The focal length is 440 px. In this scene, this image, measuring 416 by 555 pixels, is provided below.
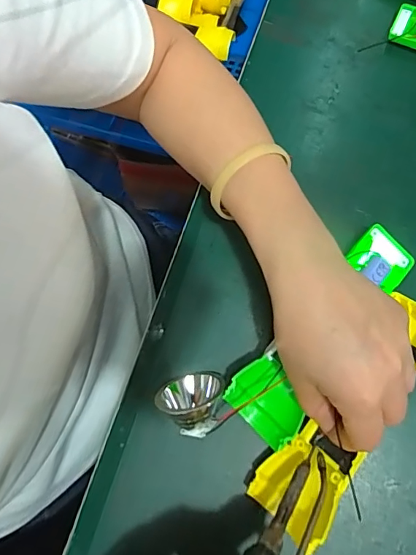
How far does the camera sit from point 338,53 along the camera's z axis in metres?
0.37

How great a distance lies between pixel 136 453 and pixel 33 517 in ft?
0.54

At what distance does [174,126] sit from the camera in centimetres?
28.8

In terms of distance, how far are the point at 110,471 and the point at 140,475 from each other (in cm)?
2.0

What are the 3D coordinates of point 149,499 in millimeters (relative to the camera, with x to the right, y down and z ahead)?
(-33, 134, 329)

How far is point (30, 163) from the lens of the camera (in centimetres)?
21.7

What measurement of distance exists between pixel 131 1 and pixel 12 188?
141mm

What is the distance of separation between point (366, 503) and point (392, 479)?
0.074 feet

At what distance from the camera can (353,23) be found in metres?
0.38

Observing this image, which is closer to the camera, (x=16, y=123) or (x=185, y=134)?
(x=16, y=123)

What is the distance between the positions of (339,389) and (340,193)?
0.559ft

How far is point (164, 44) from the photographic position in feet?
0.92

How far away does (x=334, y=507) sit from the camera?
0.929ft

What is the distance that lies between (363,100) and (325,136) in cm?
5.2

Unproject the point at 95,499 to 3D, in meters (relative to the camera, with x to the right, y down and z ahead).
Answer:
(-0.068, 0.134, 0.336)

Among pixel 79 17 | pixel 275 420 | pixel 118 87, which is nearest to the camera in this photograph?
pixel 79 17

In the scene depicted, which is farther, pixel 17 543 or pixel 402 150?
pixel 17 543

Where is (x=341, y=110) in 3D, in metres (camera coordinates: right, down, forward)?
(0.119, -0.150, 0.361)

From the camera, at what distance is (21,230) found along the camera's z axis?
8.79 inches

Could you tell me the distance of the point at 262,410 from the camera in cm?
32.4

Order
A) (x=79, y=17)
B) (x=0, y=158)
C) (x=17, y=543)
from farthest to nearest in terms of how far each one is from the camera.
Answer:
(x=17, y=543) > (x=79, y=17) > (x=0, y=158)

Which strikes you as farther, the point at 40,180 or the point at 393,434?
the point at 393,434

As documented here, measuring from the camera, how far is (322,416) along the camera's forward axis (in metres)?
0.29
